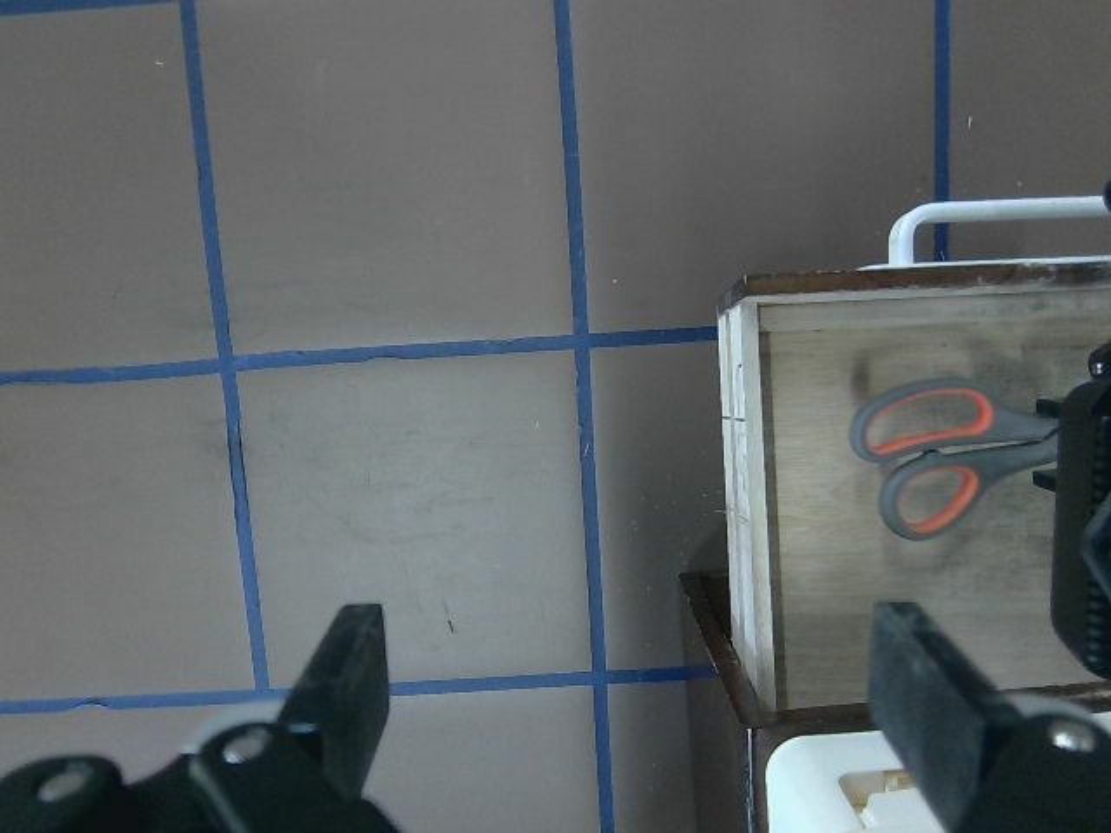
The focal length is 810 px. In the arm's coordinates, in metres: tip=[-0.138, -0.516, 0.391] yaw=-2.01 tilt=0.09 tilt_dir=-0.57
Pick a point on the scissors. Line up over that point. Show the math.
Scissors: pixel (1016, 441)
Going straight down, the gripper lands at: (593, 404)
Error right in the image ~ 0.220 m
Error up in the image ~ -0.010 m
Image right, in the arm's axes = (cos(yaw), sin(yaw)) = (cos(-2.01), sin(-2.01)) = (-0.425, -0.905)
Image up, in the arm's axes = (-sin(yaw), cos(yaw)) = (0.905, -0.425)
Move = error right * image right + error up * image up = 0.220 * (-0.425, -0.905) + (-0.010) * (0.905, -0.425) = (-0.103, -0.195) m
New position = tip + move = (-0.138, -0.516) + (-0.103, -0.195) = (-0.241, -0.711) m
Distance to move = sqrt((-0.103)**2 + (-0.195)**2) = 0.221 m
Lined up already (within 0.02 m)? 0.221 >= 0.02, so no
